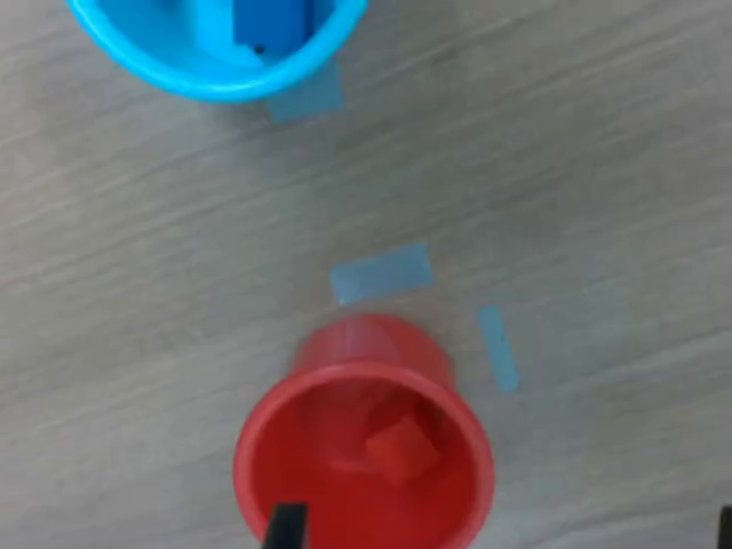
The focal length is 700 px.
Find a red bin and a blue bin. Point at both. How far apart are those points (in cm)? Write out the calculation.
Red bin: pixel (364, 459), depth ≈ 32.9 cm
Blue bin: pixel (219, 52), depth ≈ 27.4 cm
Gap across the image ≈ 18.2 cm
Depth gap = 32.9 − 27.4 = 5.5 cm
Straight-line distance = √(gap across the image² + depth gap²) = √(18.2² + 5.5²) = 19.0 cm
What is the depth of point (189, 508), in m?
0.351
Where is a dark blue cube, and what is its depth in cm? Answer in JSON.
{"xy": [272, 21], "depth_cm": 25.0}
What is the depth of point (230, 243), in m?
0.307
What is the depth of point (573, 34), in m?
0.274
